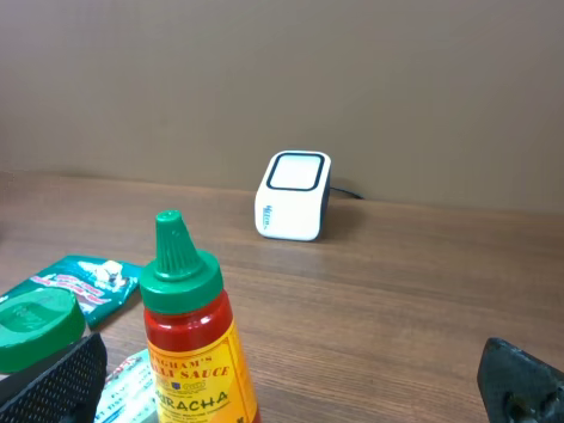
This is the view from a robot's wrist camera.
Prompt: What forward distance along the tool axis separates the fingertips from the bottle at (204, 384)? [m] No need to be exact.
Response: Around 0.07 m forward.

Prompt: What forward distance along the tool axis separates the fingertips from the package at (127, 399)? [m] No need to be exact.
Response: Around 0.11 m forward.

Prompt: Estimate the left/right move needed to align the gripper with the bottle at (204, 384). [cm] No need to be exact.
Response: Maybe 5 cm to the left.

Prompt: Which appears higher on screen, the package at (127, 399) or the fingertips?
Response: In the image, the fingertips appear higher than the package at (127, 399).

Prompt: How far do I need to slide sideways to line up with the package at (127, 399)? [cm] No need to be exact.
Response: Best guess: 11 cm to the left.

